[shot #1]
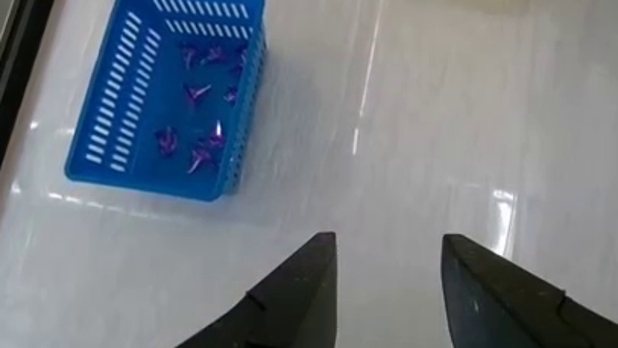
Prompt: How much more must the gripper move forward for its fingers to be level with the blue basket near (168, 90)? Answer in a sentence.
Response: In the pointing direction, the distance still to close between the jaws and the blue basket near (168, 90) is 29.7 cm.

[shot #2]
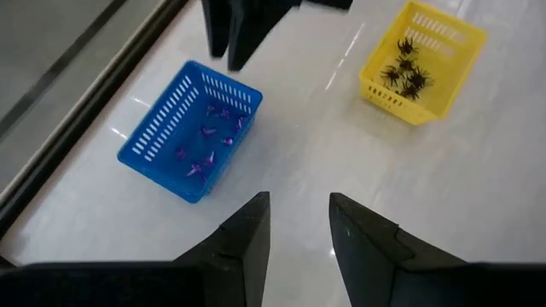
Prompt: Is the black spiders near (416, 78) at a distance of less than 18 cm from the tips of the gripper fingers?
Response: No

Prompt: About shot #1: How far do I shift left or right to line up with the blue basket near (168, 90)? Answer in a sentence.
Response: Lining my fingers up with the blue basket near (168, 90) takes a sideways move of 15.5 cm to the left.

